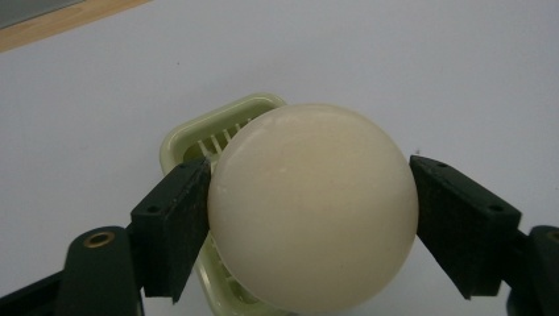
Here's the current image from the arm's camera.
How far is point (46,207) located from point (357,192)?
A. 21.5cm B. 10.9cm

A.

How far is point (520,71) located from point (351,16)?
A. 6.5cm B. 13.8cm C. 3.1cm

B.

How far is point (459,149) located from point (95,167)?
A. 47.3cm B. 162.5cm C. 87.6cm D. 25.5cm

D.

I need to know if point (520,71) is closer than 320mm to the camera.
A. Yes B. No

A.

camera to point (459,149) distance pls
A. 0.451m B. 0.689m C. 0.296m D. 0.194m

D.

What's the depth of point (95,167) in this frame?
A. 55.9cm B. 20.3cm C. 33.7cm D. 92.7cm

B.

